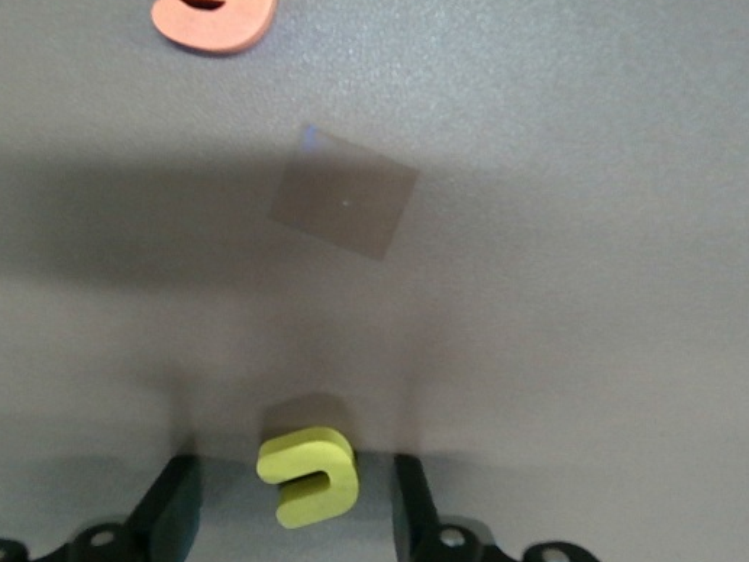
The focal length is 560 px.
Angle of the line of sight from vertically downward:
16 degrees
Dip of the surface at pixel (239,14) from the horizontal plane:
0 degrees
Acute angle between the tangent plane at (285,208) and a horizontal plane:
0 degrees
